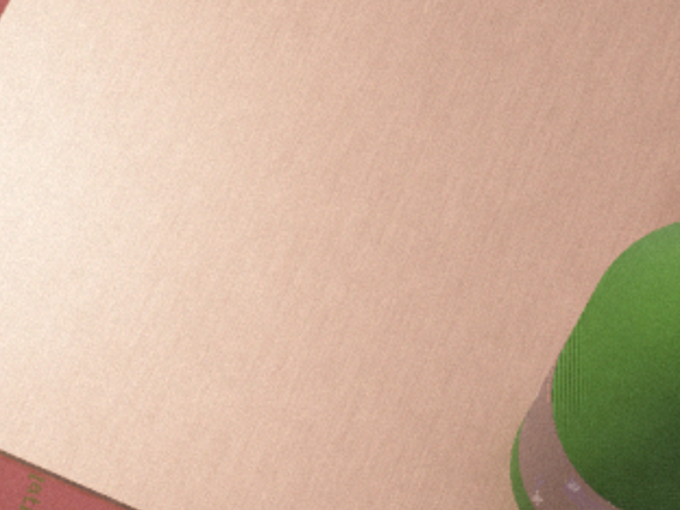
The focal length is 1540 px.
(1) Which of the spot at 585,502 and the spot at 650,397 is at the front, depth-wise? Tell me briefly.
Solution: The spot at 650,397 is in front.
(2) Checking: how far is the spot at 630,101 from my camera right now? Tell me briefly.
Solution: 0.758 m from the camera.
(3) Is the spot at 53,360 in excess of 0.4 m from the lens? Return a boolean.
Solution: true
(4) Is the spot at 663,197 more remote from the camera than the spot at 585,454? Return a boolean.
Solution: true
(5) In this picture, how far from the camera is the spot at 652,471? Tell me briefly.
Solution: The camera is 0.475 m from the spot at 652,471.
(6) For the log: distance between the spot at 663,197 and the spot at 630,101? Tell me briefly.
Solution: Looks like 0.051 m.
